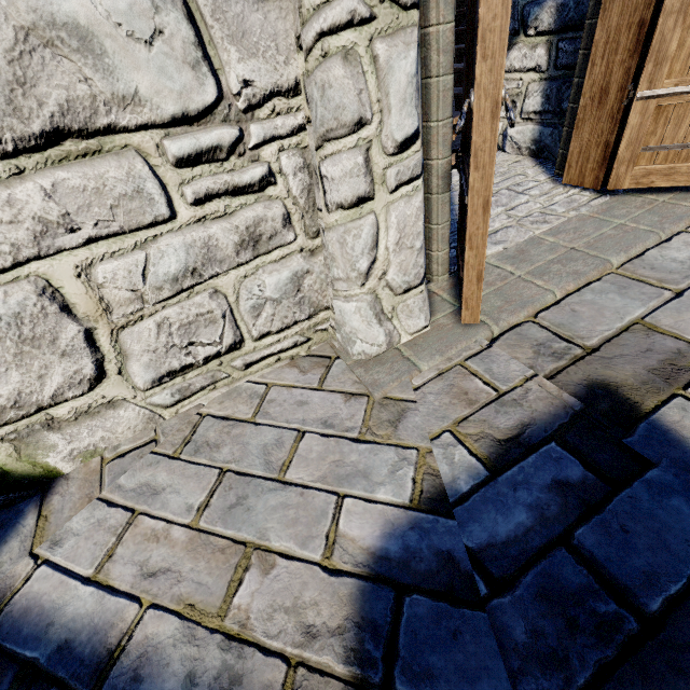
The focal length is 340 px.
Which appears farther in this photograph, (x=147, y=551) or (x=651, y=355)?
(x=651, y=355)

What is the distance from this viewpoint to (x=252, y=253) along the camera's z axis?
5.56 feet

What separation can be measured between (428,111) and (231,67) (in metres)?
0.98

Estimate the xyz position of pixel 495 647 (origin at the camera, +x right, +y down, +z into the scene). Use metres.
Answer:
(0.45, 0.90, 1.02)

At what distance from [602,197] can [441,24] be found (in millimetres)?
2368

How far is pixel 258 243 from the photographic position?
1.68 metres

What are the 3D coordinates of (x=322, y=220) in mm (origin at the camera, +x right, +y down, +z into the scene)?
(-110, -621, 1721)

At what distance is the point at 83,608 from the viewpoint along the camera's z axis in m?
1.30

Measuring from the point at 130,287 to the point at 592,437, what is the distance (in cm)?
210

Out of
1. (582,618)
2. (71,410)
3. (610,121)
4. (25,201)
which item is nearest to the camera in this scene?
(582,618)

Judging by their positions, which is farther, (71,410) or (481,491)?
(71,410)

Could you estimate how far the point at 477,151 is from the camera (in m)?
1.38

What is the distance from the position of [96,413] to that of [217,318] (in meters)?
0.76

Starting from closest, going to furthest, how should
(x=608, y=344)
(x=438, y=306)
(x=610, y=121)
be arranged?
(x=608, y=344)
(x=438, y=306)
(x=610, y=121)

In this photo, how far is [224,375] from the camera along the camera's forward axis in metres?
1.98

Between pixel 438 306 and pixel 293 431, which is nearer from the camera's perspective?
pixel 293 431

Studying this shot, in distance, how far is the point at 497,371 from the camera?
5.92 ft

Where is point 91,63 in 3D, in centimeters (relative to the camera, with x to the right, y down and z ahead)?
(-82, -91, 112)

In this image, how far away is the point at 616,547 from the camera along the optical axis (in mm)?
1147

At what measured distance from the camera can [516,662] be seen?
1000 millimetres

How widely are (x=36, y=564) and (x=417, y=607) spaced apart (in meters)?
1.57

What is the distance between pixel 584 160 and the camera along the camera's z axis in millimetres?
3027

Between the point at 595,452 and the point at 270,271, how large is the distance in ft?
5.53
